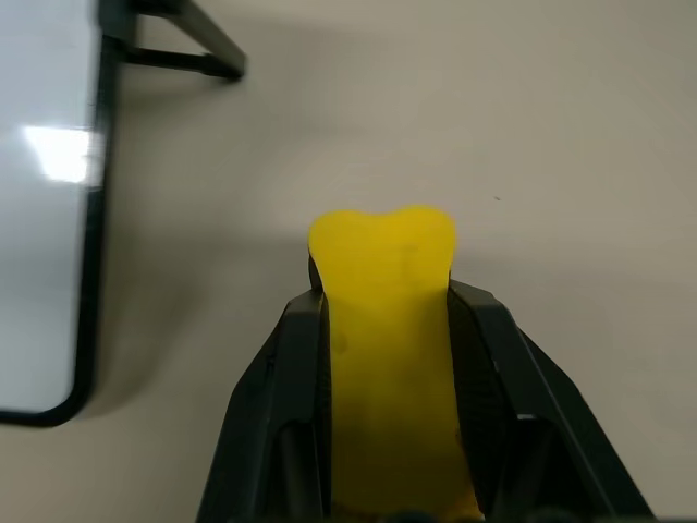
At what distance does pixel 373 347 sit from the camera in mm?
88

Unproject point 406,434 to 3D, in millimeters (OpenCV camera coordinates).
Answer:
(12, 33, 82)

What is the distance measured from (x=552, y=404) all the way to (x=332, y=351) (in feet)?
0.137

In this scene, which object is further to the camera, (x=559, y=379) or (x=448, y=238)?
(x=448, y=238)

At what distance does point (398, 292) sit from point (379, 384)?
2.0 cm

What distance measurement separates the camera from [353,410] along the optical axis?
85 mm

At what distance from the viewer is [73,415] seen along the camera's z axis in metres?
0.106

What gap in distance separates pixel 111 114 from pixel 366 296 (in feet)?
0.259

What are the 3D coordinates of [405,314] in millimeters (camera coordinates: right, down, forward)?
(13, 11, 91)

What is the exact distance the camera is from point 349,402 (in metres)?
0.085

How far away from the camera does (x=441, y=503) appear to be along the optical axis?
78 millimetres

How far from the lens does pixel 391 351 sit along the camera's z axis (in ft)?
0.288

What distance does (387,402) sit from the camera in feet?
0.276

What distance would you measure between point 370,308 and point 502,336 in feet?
0.094

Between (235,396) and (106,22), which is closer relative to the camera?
(235,396)

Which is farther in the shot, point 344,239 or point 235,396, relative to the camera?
point 344,239

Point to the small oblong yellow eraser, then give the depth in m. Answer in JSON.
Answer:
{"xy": [384, 326], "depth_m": 0.090}

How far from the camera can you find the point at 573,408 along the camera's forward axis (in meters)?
0.063
